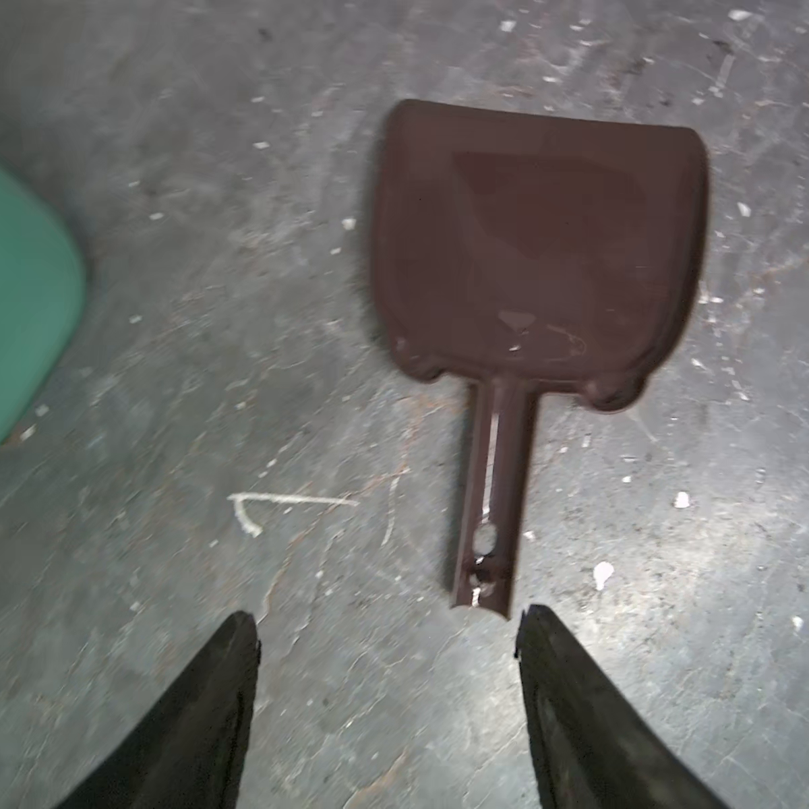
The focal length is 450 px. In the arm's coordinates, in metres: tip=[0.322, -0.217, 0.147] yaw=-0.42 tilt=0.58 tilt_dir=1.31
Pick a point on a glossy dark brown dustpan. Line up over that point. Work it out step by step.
Glossy dark brown dustpan: at (543, 220)
Going straight down, the gripper lands at: (412, 522)
Error right in the image ≈ 0.071 m
Error up in the image ≈ 0.147 m
Image right, in the arm's axes = (cos(yaw), sin(yaw)) = (cos(-0.42), sin(-0.42)) = (0.913, -0.408)
Image up, in the arm's axes = (-sin(yaw), cos(yaw)) = (0.408, 0.913)
Move = error right × image right + error up × image up = 0.071 × (0.913, -0.408) + 0.147 × (0.408, 0.913) = (0.125, 0.105) m
Goal = tip + move = (0.322, -0.217) + (0.125, 0.105) = (0.447, -0.112) m
Distance to move = √(0.125² + 0.105²) = 0.163 m
Lined up to begin with (within 0.02 m)? 0.163 ≥ 0.02, so no
